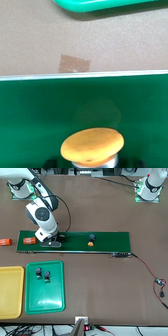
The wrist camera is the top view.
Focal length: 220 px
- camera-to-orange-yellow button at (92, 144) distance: 134 mm.
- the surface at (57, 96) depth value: 151 mm.
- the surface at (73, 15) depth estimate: 215 mm.
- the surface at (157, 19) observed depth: 204 mm.
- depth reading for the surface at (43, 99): 153 mm.
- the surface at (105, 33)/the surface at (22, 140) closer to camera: The surface at (22, 140).
